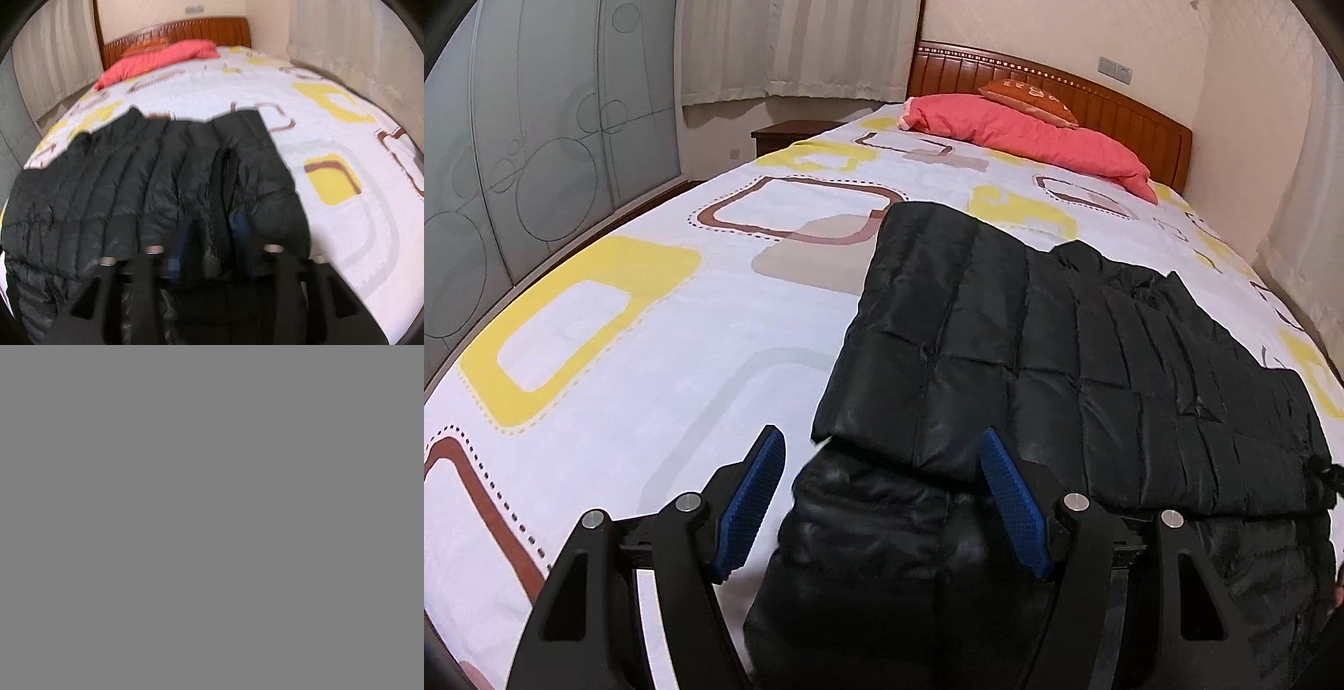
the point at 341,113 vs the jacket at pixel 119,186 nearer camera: The jacket at pixel 119,186
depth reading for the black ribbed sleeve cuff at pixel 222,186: 6.0 inches
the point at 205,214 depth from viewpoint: 5.6 inches
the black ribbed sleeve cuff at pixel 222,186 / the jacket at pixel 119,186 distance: 4.7 inches
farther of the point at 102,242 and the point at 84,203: The point at 84,203
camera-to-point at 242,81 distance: 16.7 inches
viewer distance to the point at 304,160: 7.7 inches
